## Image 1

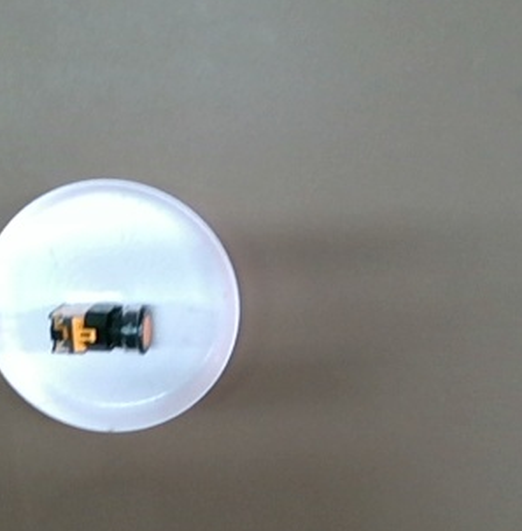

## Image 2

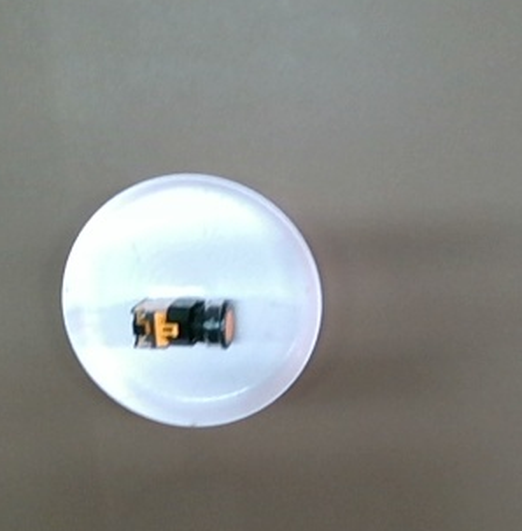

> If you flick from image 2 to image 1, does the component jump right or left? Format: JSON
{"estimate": "left"}
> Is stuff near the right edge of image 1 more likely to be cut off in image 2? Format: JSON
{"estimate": "yes"}
